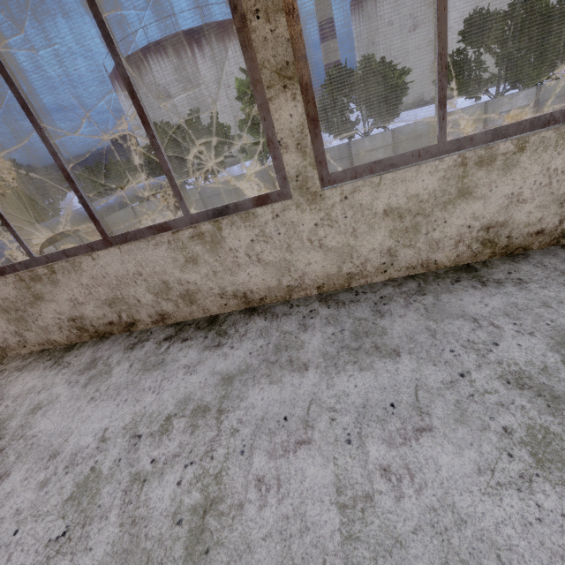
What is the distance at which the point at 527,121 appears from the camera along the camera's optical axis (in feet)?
5.52

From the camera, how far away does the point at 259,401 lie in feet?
5.13

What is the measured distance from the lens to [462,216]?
1956mm

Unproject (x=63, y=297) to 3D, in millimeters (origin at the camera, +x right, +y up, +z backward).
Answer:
(-1949, -137, -2510)

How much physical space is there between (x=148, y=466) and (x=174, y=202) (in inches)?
711

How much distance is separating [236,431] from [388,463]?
2.41ft

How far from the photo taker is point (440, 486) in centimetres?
102

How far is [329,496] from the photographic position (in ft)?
3.57

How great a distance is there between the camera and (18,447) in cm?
177

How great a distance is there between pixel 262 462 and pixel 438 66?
2.25m

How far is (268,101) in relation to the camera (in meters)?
1.69

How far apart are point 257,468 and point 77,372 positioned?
6.24ft

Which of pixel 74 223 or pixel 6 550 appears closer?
pixel 6 550

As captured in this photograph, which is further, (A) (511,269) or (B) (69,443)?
(A) (511,269)

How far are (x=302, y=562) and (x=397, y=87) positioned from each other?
26.0 metres

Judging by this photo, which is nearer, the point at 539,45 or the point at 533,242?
the point at 533,242

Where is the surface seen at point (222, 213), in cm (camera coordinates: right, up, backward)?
(-44, 51, -207)

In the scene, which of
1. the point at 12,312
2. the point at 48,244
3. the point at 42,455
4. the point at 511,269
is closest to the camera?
the point at 42,455

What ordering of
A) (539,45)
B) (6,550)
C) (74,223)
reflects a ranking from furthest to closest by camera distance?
(539,45) → (74,223) → (6,550)

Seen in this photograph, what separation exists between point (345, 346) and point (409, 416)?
55 centimetres

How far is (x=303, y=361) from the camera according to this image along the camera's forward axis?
1729 millimetres

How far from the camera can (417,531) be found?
0.93 m

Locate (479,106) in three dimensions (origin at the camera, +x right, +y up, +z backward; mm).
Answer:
(12648, 11290, -18109)
